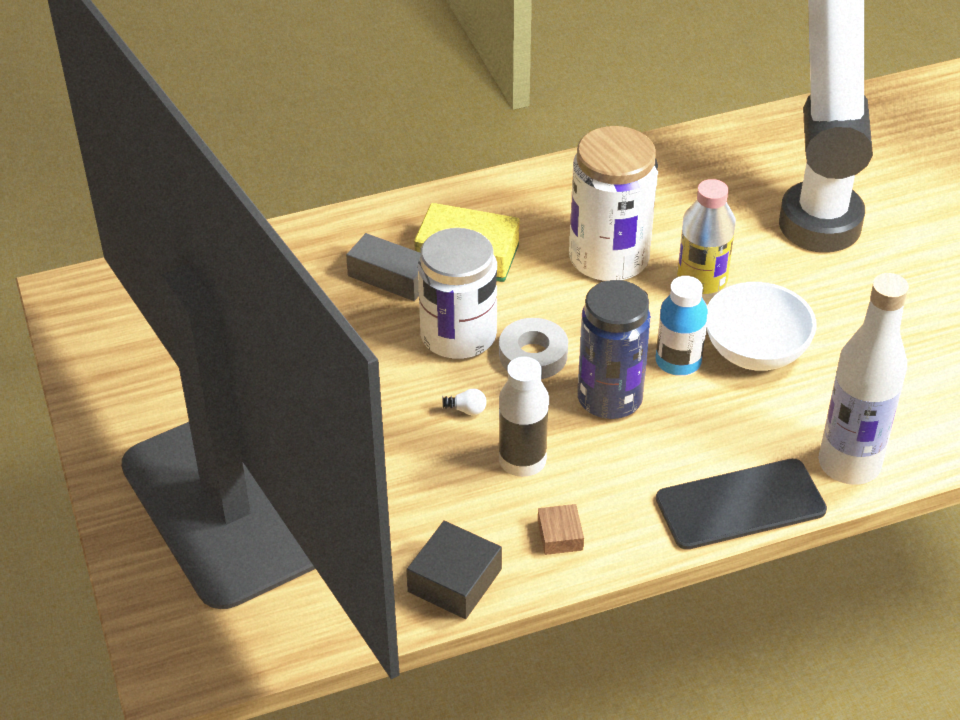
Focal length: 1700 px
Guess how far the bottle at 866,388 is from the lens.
1.52 meters
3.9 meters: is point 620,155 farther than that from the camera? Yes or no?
no
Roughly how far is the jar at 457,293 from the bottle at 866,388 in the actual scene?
0.40 meters
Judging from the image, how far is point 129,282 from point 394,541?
0.37 meters
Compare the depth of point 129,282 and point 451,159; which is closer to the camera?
point 129,282
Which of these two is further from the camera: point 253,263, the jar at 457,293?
the jar at 457,293
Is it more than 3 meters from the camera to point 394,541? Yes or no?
no
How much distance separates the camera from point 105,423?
1.67 meters
